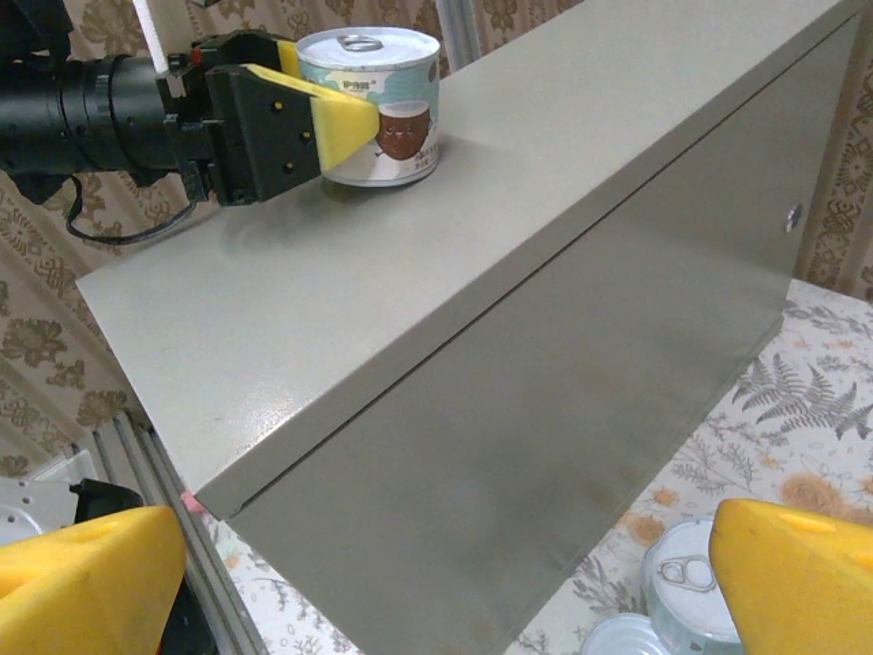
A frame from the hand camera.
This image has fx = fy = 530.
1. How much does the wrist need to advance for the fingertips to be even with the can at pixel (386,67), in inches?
8.5
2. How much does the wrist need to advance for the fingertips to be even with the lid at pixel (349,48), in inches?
9.5
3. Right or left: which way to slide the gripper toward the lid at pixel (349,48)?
left
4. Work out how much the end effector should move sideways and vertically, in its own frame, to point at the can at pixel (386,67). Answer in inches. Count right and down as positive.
(-1.0, -3.0)
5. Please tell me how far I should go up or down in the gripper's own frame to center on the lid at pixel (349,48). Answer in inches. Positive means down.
-3.4
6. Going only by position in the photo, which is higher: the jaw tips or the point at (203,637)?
the jaw tips
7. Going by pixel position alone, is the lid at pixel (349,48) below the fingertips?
no
